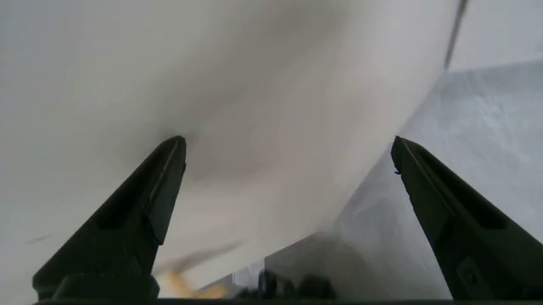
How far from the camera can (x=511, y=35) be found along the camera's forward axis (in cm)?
32.6

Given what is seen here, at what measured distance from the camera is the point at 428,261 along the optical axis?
1.951 ft

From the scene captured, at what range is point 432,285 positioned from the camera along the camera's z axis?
0.593 meters

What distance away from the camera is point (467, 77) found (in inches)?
18.97
